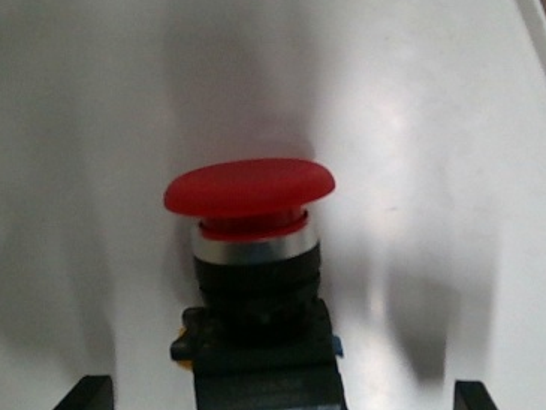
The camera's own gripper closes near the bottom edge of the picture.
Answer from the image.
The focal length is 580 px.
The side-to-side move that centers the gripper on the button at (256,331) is 0.5 cm to the left.
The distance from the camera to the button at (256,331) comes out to 12.9 cm.
